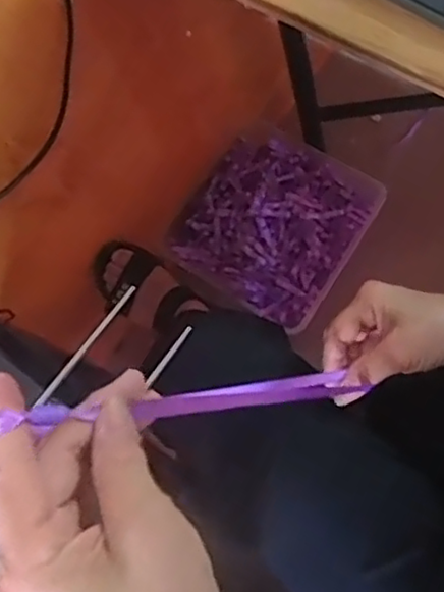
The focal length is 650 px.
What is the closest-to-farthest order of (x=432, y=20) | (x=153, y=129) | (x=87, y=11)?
1. (x=432, y=20)
2. (x=87, y=11)
3. (x=153, y=129)

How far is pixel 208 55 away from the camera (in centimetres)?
90.9

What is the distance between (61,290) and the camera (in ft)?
3.26

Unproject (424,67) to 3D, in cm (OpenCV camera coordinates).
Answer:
(15.5, -17.5, 46.0)

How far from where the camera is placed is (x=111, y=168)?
0.93 meters

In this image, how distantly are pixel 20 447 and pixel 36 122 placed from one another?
0.54m

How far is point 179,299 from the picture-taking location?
100.0 cm

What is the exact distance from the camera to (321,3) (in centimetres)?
50.1

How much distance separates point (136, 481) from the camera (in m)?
0.29

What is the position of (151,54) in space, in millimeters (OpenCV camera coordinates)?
(-96, -329, 858)

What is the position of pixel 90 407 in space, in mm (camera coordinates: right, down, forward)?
(-55, 46, 310)

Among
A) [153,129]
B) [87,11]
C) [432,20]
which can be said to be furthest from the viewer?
[153,129]

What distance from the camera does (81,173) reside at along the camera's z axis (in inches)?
34.98

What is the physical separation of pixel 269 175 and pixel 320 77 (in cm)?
19.8

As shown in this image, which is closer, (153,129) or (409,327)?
(409,327)

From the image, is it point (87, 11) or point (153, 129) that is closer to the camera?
point (87, 11)

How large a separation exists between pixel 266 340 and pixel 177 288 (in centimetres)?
32.5

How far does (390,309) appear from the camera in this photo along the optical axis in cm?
47.9

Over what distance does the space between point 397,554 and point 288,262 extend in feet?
2.04

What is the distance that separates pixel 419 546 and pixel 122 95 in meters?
0.65

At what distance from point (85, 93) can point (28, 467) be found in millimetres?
641

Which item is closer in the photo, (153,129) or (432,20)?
(432,20)

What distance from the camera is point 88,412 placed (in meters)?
0.31
